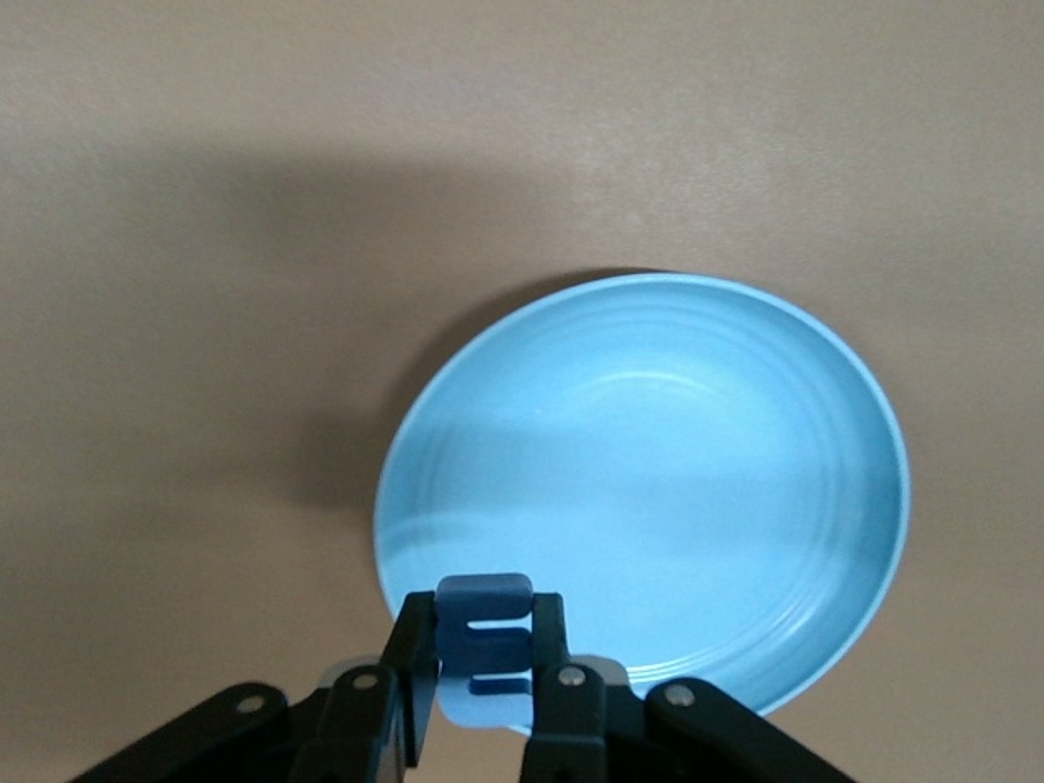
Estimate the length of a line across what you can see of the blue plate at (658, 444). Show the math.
Actual span ≈ 18.8 cm
Opposite edges: (419, 398), (897, 557)
Span in pixels = √((897 - 419)² + (557 - 398)²) = 504 px
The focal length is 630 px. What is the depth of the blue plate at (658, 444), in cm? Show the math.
Distance from the camera = focal length × actual span / span in pixels = 630 × 18.8 / 504 = 23.5 cm
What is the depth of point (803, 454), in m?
0.245
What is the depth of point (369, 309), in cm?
22.8
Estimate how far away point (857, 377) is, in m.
0.219
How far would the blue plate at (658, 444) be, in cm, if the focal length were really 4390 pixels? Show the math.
Distance from the camera = focal length × actual span / span in pixels = 4390 × 18.8 / 504 = 163.8 cm
